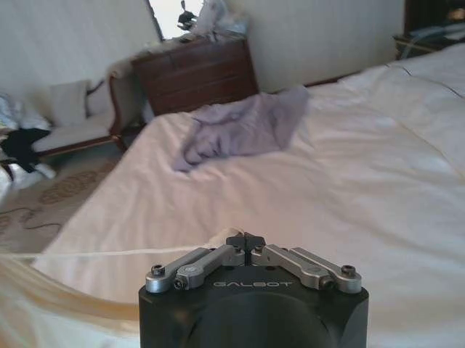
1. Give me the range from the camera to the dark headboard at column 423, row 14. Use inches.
approximately 103.8 in
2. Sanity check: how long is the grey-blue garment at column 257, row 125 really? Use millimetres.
approximately 484 mm
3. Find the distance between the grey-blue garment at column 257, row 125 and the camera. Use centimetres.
approximately 99.2 cm
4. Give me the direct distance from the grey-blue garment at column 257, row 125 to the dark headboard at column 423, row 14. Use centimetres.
approximately 273.0 cm
